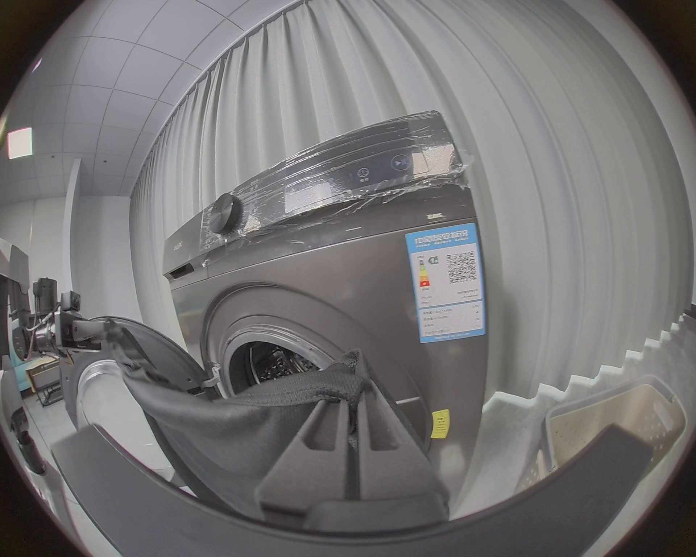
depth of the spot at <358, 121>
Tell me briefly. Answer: That's 0.667m.
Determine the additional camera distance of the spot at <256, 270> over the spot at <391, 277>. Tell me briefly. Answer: Something like 0.052m.
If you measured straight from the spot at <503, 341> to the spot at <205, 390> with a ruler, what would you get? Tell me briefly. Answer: Estimated: 0.976m.
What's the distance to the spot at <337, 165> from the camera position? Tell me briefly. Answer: The depth is 0.180m.
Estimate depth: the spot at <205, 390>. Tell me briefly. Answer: Its depth is about 0.303m.
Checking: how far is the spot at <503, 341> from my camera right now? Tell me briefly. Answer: It's about 0.606m away.
